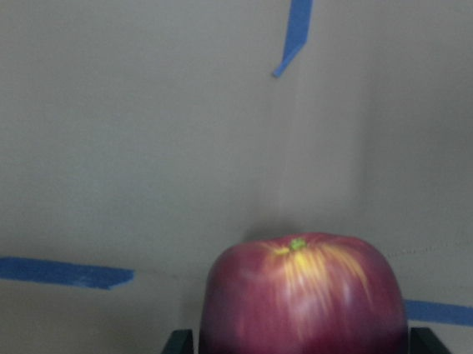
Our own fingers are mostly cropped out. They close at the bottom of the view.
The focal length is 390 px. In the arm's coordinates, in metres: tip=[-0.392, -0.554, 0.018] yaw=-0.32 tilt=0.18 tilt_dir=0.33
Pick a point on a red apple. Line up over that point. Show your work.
Red apple: at (304, 322)
Spot straight below the gripper: (299, 339)
Offset right in the image ≈ -0.006 m
Offset up in the image ≈ 0.019 m
Image right, in the arm's axes = (cos(yaw), sin(yaw)) = (cos(-0.32), sin(-0.32)) = (0.949, -0.315)
Image up, in the arm's axes = (-sin(yaw), cos(yaw)) = (0.315, 0.949)
Move = offset right × image right + offset up × image up = -0.006 × (0.949, -0.315) + 0.019 × (0.315, 0.949) = (0.000, 0.020) m
New position = tip + move = (-0.392, -0.554) + (0.000, 0.020) = (-0.392, -0.534) m
Distance to move = √(0.000² + 0.020²) = 0.02000 m
Lined up to begin with (within 0.02 m)? 0.02000 ≥ 0.02, so no
